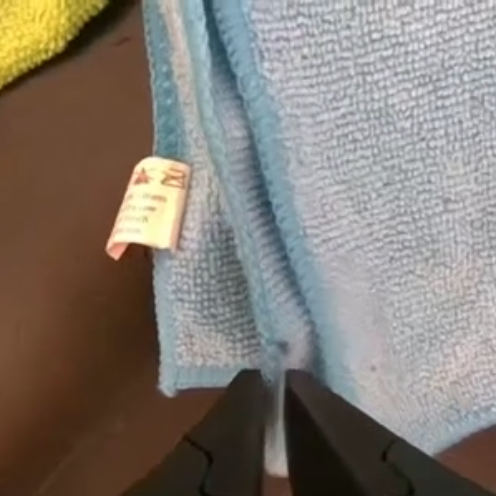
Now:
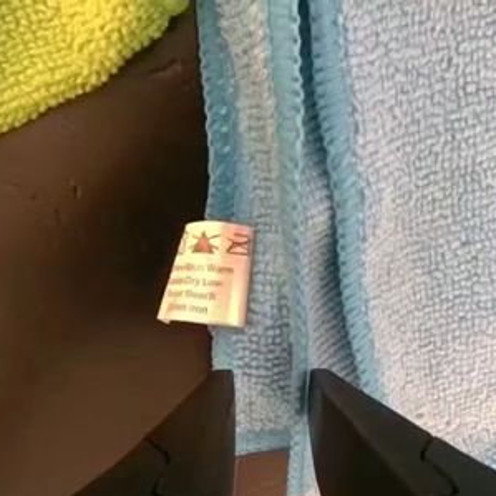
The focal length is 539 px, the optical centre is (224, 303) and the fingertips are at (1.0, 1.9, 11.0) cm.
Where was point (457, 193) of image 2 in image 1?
[374, 134]
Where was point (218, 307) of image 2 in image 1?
[149, 229]
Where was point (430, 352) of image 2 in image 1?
[373, 295]
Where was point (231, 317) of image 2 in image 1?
[161, 239]
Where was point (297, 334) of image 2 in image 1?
[238, 271]
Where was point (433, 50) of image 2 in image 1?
[336, 2]
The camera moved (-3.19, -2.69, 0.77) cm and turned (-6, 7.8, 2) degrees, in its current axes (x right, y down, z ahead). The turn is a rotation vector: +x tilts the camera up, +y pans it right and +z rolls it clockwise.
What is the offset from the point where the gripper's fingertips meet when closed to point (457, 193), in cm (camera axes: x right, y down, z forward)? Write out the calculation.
In image 1: (374, 134)
Lens distortion: small
With the camera's turn undone = (374, 134) rotated by (6, -7.8, -2) degrees = (295, 71)
Disparity in x = 295 - 457 = -162 px
Pixels from centre = 295 - 224 = 71 px
Depth = (focal length * move right - pixels from centre * move ahead) / disparity = (539 * (-3.19) - 71 * 0.77) / (-162) = (-1719.41 - 54.67) / (-162) = -1774.08 / (-162) = 11.0 cm
Right of the camera = (x - centre x) * depth / focal length = (457 - 224) * 11.0 / 539 = 4.8 cm
Down from the camera = (y - centre y) * depth / focal length = (193 - 303) * 11.0 / 539 = -2.2 cm
Offset = (right, down, depth) - fingertips = (4.8, -2.2, 11.0) - (1.0, 1.9, 11.0) = (3.8, -4.1, 0.0) cm
Would the fingertips close on that exact spot? no
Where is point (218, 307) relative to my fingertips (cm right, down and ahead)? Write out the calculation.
In image 1: (149, 229)
Lens distortion: small
With the camera's turn undone = (149, 229) rotated by (6, -7.8, -2) degrees = (66, 171)
Disparity in x = 66 - 218 = -152 px
Pixels from centre = 66 - 224 = -158 px
Depth = (focal length * move right - pixels from centre * move ahead) / disparity = (539 * (-3.19) - (-158) * 0.77) / (-152) = (-1719.41 - (-121.66)) / (-152) = -1597.75 / (-152) = 10.5 cm
Right of the camera = (x - centre x) * depth / focal length = (218 - 224) * 10.5 / 539 = -0.1 cm
Down from the camera = (y - centre y) * depth / focal length = (307 - 303) * 10.5 / 539 = 0.1 cm
Offset = (right, down, depth) - fingertips = (-0.1, 0.1, 10.5) - (1.0, 1.9, 11.0) = (-1.1, -1.8, -0.5) cm
Would the fingertips close on that exact spot? no
